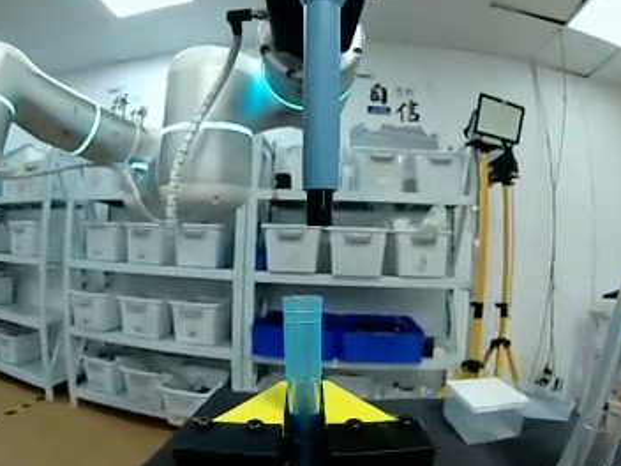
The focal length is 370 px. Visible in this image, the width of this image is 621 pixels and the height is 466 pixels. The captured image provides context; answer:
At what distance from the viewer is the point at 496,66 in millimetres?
2403

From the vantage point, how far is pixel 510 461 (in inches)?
15.08

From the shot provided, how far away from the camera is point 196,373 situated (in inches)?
77.80

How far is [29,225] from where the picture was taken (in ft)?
6.546

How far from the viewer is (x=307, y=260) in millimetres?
1803

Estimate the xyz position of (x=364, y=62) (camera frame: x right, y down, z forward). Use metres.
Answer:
(0.387, -1.229, 2.473)

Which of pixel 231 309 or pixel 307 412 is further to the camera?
pixel 231 309

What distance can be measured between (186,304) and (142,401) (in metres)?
0.670

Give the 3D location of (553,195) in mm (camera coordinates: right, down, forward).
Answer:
(1753, -293, 2277)

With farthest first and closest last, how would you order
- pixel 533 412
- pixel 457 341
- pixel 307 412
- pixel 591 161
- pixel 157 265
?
1. pixel 591 161
2. pixel 457 341
3. pixel 157 265
4. pixel 533 412
5. pixel 307 412

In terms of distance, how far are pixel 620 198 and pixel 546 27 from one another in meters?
1.473

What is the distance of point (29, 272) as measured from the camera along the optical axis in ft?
8.192

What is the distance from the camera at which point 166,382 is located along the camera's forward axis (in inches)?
69.24

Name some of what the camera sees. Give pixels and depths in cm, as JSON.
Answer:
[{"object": "pipette", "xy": [318, 34], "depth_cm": 10.4}]

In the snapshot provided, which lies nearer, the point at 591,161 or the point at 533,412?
the point at 533,412

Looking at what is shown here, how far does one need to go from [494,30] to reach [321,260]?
6.592 feet

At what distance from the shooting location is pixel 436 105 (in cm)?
240.7

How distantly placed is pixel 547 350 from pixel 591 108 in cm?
199.3
